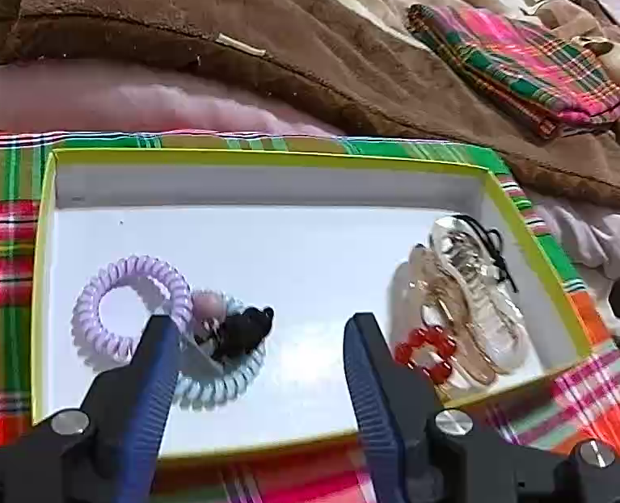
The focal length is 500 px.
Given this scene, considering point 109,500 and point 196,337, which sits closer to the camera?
point 109,500

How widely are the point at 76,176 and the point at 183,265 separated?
72mm

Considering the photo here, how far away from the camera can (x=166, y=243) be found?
0.807 feet

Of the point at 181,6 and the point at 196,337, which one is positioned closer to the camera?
the point at 196,337

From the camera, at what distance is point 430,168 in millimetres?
313

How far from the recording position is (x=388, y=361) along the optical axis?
104 mm

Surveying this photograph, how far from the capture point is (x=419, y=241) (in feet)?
1.01

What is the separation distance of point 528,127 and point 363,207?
383 millimetres

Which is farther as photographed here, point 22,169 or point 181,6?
point 181,6

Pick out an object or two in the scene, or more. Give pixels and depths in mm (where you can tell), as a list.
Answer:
- purple coil hair tie (131, 307)
- folded plaid cloth (517, 64): 635 mm
- black cord tie (493, 250)
- black charm tie (242, 331)
- red bead bracelet (424, 355)
- brown blanket (267, 8): 425 mm

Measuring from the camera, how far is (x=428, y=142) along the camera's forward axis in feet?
1.28

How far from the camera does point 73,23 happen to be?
0.32m

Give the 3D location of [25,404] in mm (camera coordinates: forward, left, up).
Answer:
(172, 113, -65)

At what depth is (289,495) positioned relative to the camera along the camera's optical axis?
0.19m

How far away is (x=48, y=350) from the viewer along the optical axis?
0.18 meters

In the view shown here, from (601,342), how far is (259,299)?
24.0cm

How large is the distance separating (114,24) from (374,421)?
354 millimetres

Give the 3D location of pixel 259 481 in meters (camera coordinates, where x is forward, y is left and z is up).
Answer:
(0.188, 0.019, -0.095)
